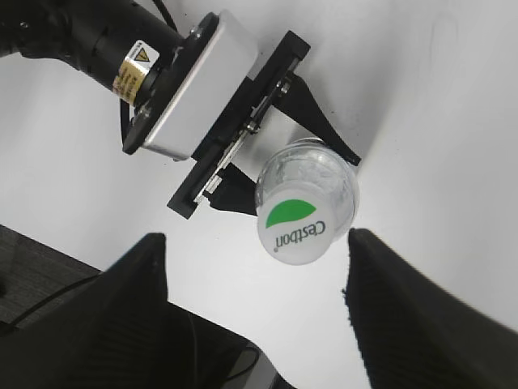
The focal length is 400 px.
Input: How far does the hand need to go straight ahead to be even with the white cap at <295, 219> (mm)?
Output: Still 30 mm.
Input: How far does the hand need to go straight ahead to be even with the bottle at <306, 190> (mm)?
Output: Still 36 mm.
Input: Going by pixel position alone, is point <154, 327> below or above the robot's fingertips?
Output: In the photo, point <154, 327> is below the robot's fingertips.
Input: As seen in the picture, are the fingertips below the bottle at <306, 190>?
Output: Yes.
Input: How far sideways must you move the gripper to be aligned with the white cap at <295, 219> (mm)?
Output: Roughly 15 mm to the right for the white cap at <295, 219>.
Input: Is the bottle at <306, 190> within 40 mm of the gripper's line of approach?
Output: yes
